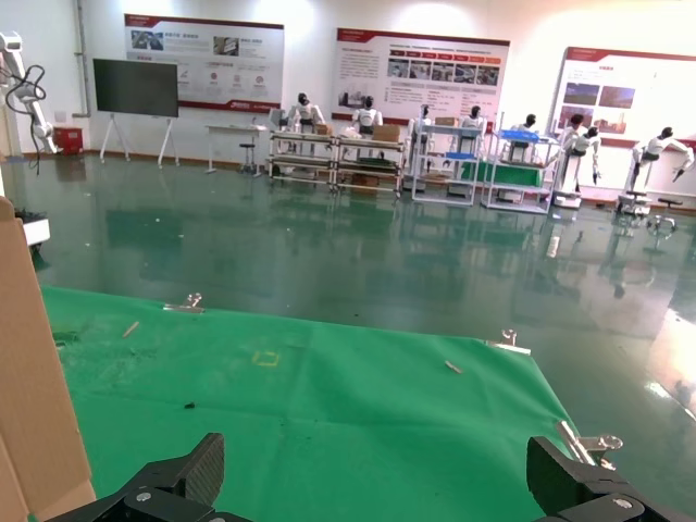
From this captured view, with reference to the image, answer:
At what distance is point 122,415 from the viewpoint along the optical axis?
0.451m

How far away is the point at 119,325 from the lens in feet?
2.091

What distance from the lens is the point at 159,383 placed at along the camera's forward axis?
1.683 ft

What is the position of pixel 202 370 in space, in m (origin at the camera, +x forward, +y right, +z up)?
(0.550, -0.191, -0.138)

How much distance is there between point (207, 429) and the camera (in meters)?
0.448

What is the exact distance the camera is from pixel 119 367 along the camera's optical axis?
1.755 ft

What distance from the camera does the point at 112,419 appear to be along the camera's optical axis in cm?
44.4

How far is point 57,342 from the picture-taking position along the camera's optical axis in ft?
1.894

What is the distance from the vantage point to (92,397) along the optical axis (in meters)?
0.473

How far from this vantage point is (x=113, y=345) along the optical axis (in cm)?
58.1

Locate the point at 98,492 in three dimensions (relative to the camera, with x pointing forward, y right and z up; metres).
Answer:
(0.357, -0.213, -0.194)

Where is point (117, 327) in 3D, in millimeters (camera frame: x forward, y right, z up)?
(630, -346, -96)
